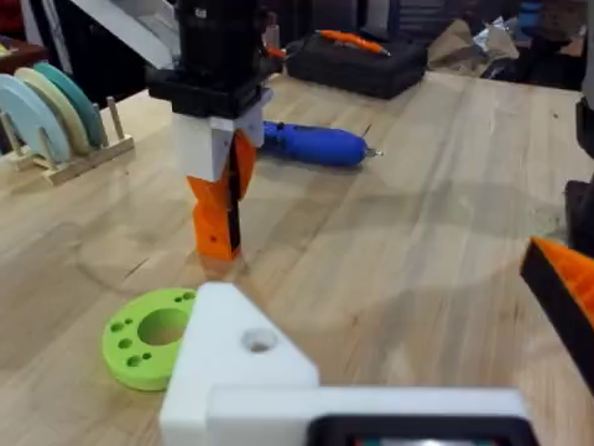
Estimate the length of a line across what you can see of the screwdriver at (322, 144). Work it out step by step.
Physical size ≈ 4.6 cm
Opposite edges: (320, 164), (324, 128)
Size in pixels = √((324 - 320)² + (164 - 128)²) = 36 px
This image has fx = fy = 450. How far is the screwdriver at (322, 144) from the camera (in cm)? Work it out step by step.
Distance = focal length · physical size / size in pixels = 450 · 4.6 / 36 = 57.5 cm
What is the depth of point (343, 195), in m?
0.539
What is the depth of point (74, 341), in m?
0.357
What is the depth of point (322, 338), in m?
0.363
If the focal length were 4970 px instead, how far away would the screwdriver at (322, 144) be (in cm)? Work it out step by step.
Distance = focal length · physical size / size in pixels = 4970 · 4.6 / 36 = 635.1 cm
